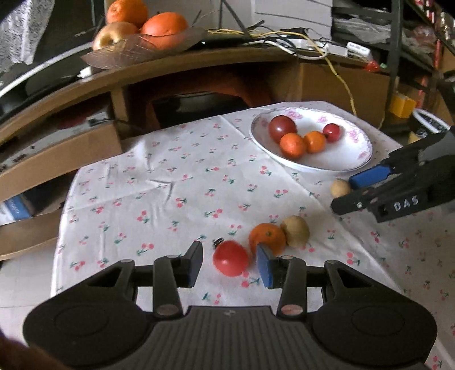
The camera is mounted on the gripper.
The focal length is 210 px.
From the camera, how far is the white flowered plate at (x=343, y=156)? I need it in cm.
27.7cm
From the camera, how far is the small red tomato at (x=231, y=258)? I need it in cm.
15.7cm
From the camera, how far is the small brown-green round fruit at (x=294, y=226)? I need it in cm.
17.6cm
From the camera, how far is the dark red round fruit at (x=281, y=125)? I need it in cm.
27.9cm
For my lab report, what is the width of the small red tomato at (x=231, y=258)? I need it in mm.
28mm
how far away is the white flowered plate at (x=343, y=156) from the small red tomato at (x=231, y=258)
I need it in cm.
23.2cm
